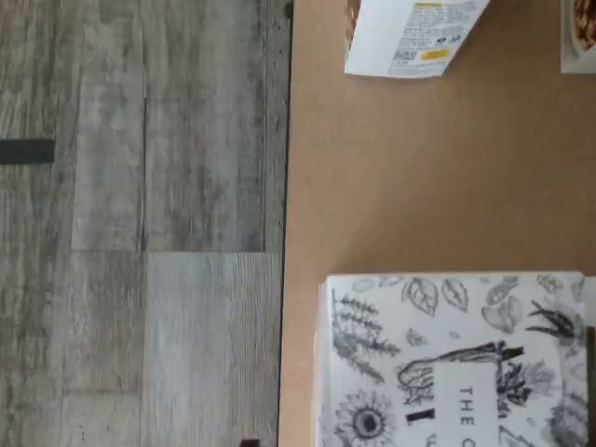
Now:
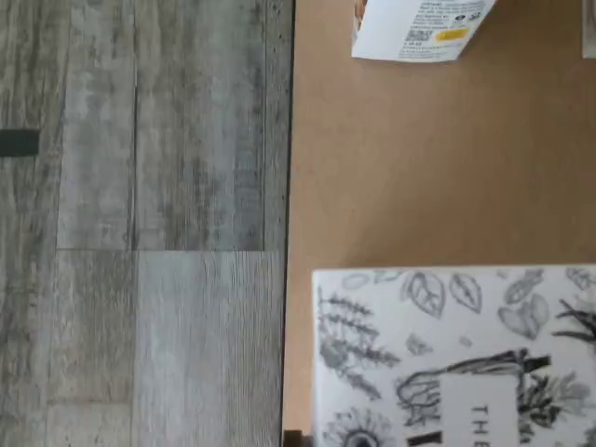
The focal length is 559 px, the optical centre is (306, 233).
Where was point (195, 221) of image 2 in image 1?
[200, 224]
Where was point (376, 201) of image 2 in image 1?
[367, 207]
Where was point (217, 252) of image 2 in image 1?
[221, 253]
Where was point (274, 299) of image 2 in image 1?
[273, 297]
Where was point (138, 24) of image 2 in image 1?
[147, 40]
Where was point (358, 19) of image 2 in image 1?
[349, 41]
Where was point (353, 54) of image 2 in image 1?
[346, 71]
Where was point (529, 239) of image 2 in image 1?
[508, 242]
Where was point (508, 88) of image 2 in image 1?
[490, 102]
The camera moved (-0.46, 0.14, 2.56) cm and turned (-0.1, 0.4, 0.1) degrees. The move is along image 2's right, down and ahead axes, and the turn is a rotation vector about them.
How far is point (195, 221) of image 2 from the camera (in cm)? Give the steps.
Same point in image 1: (200, 224)
Lens distortion: small
Without the rotation = (200, 224) rotated by (0.1, -0.4, -0.1) degrees = (196, 223)
Parallax in y = 223 - 221 = 2 px, too small to triangulate
Depth by eye ≈ 37.3 cm
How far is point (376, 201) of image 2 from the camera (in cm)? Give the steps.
Same point in image 1: (367, 207)
Lens distortion: small
Without the rotation = (367, 207) rotated by (0.1, -0.4, -0.1) degrees = (363, 206)
Parallax in x = 363 - 376 = -13 px
Pixels from centre = 363 - 306 = 57 px
Depth = (focal length · move right - pixels from centre · move ahead) / parallax = (559 · (-0.46) - 57 · 2.56) / (-13) = (-257.14 - 145.92) / (-13) = -403.06 / (-13) = 31.0 cm
